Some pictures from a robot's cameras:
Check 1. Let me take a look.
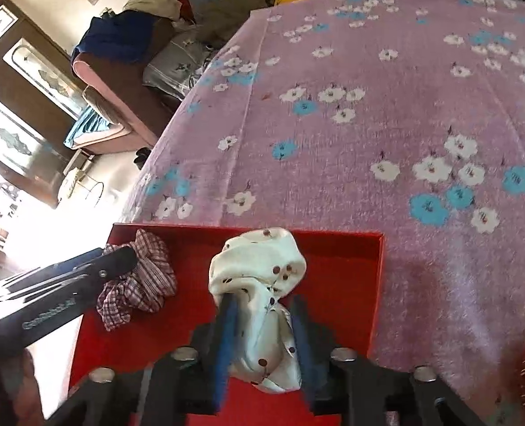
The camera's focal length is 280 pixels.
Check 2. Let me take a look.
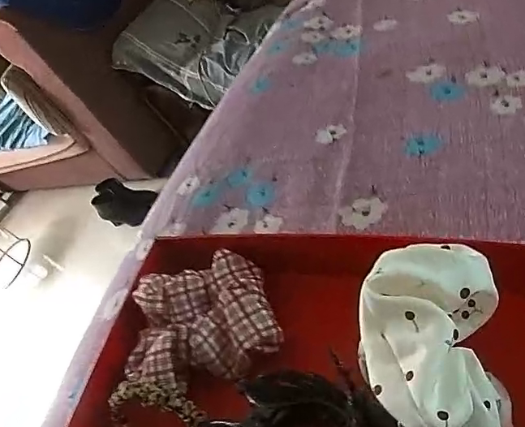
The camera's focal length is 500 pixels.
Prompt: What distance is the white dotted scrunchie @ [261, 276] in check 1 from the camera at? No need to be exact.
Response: 12cm

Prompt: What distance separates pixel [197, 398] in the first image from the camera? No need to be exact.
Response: 6cm

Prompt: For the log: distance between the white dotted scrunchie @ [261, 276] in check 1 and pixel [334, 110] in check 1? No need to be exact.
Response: 18cm

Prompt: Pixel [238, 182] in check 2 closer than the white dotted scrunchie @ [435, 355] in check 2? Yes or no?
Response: No

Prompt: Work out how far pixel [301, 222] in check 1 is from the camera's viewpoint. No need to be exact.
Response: 19cm

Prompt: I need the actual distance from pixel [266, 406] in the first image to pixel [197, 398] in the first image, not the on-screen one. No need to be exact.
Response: 10cm

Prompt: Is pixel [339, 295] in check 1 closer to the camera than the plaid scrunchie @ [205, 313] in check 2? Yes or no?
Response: Yes

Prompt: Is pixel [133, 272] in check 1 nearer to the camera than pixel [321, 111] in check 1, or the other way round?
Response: Pixel [133, 272] in check 1

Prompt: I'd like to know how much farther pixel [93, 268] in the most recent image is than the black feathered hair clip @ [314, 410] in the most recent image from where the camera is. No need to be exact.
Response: 166cm

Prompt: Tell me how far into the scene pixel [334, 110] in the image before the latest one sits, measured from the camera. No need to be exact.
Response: 23cm

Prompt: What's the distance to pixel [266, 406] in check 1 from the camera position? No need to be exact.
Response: 13cm

